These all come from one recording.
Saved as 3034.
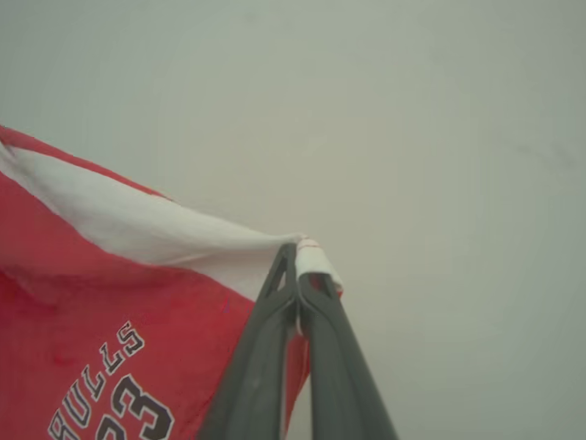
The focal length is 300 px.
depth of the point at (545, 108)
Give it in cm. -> 28.9 cm
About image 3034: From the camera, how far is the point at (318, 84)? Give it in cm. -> 35.8 cm
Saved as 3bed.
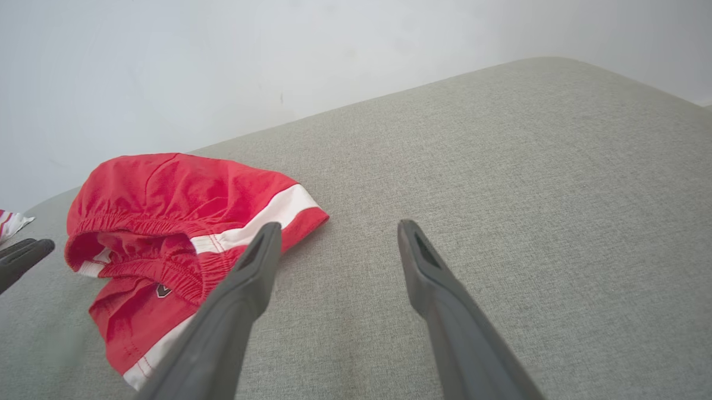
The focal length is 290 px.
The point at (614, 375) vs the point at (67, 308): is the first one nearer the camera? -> Yes
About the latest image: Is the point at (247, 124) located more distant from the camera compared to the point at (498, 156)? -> Yes
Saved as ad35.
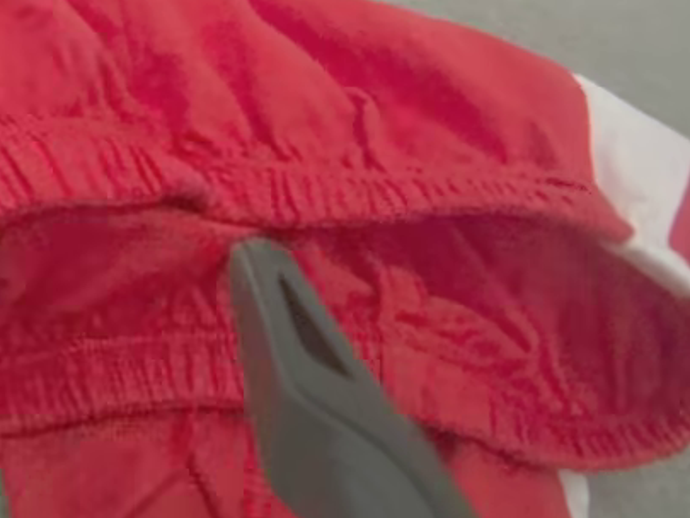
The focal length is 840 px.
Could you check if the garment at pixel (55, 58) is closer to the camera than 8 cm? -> No
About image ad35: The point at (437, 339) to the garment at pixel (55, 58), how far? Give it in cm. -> 9.9 cm
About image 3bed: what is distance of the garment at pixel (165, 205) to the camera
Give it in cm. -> 24.5 cm
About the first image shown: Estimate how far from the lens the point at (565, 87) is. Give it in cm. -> 28.3 cm
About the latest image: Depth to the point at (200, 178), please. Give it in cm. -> 15.3 cm
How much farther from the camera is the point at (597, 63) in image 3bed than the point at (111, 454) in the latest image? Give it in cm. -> 45.9 cm
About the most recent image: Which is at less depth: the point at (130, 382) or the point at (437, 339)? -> The point at (130, 382)
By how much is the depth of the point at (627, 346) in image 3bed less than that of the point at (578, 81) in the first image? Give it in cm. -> 13.6 cm
